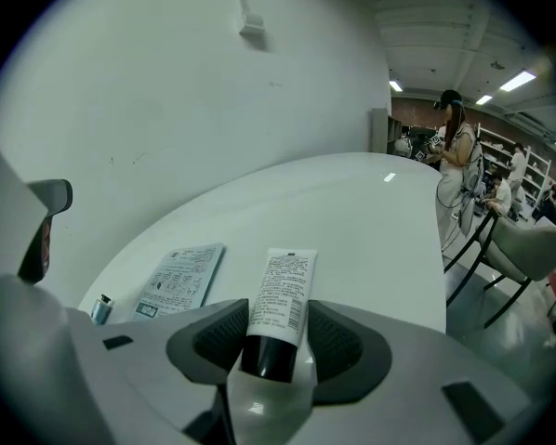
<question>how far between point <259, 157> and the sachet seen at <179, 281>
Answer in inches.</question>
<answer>Roughly 19 in</answer>
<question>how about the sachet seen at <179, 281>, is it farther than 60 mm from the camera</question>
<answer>Yes</answer>
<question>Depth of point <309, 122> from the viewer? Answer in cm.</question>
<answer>Roughly 59 cm</answer>
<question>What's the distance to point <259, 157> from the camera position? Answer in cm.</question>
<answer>Roughly 51 cm</answer>
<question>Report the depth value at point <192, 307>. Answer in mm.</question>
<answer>Roughly 117 mm</answer>
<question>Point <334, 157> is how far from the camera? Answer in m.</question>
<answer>Roughly 0.55 m</answer>
